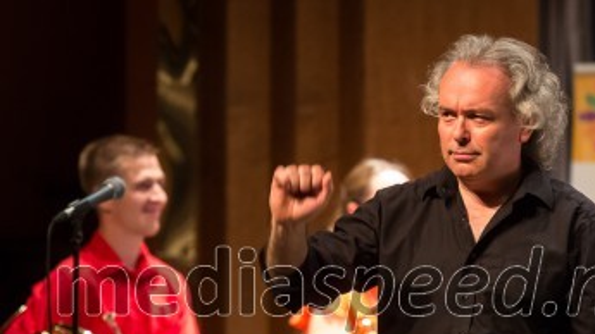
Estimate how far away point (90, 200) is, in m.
8.109
